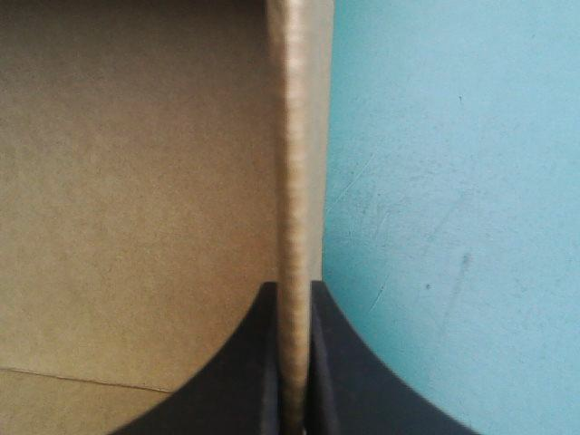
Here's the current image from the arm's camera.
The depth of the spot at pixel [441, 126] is 40.0 cm.
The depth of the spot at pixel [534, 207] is 36.7 cm.
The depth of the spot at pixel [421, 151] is 39.7 cm.
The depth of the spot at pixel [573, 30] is 39.9 cm.
